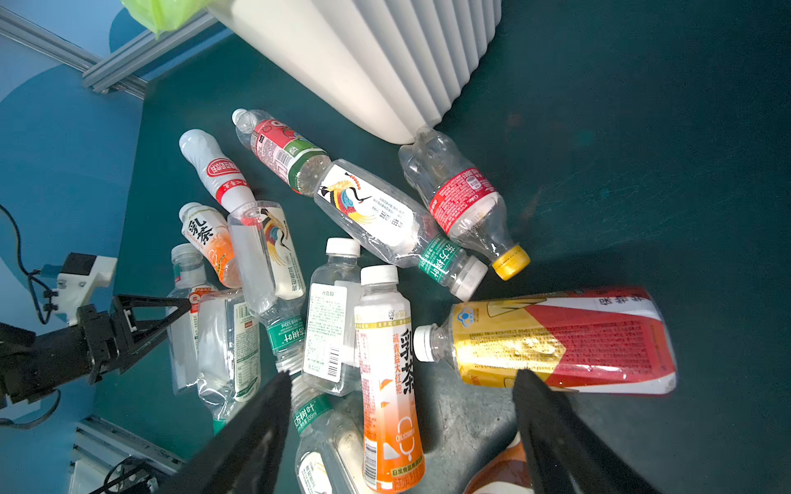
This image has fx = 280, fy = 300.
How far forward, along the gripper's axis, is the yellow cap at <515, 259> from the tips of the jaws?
0.136 metres.
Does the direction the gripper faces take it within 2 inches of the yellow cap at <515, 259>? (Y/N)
N.
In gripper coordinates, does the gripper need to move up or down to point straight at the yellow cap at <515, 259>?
Down.
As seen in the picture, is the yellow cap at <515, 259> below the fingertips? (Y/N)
N.
